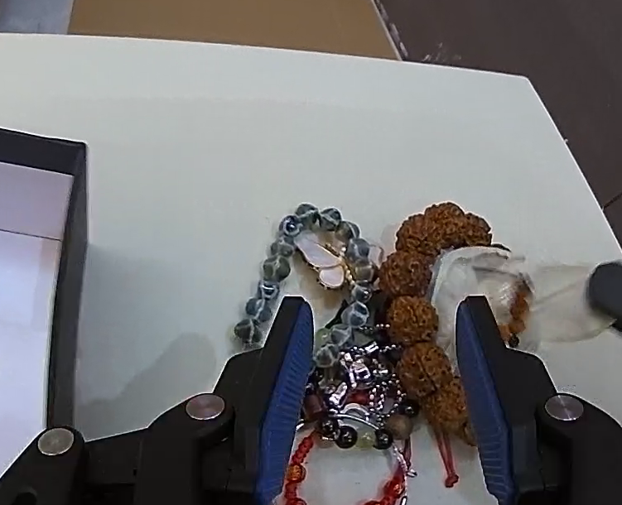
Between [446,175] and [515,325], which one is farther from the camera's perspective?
[446,175]

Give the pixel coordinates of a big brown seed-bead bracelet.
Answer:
[418, 266]

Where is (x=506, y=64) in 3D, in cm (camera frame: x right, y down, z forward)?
(31.8, -30.5, 74.9)

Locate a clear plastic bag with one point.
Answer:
(550, 298)

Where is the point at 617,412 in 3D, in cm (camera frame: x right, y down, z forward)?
(14.9, 8.7, 21.4)

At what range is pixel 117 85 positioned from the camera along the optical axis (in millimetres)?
209

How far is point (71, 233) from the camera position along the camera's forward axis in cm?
11.9

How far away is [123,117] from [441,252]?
0.470ft

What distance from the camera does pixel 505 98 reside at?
302 millimetres

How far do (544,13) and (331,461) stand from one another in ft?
2.437

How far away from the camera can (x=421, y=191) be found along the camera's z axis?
242mm

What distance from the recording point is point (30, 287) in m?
0.158

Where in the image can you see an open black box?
(78, 266)

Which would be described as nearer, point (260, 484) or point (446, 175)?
point (260, 484)

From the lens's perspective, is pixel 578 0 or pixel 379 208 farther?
pixel 578 0

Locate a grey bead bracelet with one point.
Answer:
(266, 273)

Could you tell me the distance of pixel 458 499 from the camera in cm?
17.6

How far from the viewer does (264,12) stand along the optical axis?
3.072 feet

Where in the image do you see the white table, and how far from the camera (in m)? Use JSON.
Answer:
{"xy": [212, 141], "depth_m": 0.214}

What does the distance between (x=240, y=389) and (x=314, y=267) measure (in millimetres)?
112

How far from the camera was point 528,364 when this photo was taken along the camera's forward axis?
0.292ft

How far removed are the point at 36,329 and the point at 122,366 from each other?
0.032 metres
